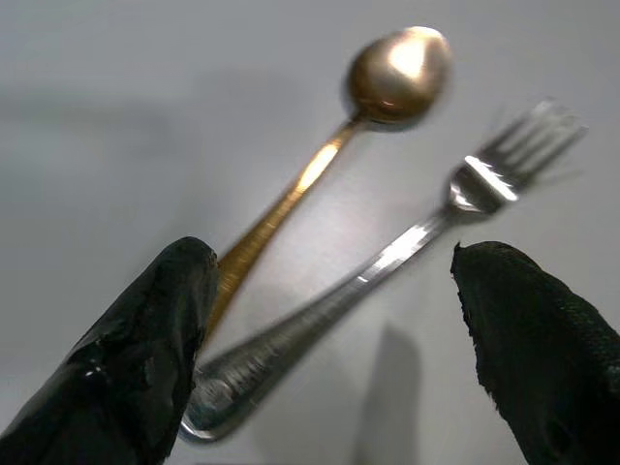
| the spoon at 321,165 distance from pixel 371,301 | 2.1 inches |
| farther from lens, pixel 324,337 or the spoon at 321,165 | the spoon at 321,165 |
| extra camera distance pixel 269,202 compared to pixel 579,325 | 2.9 inches |
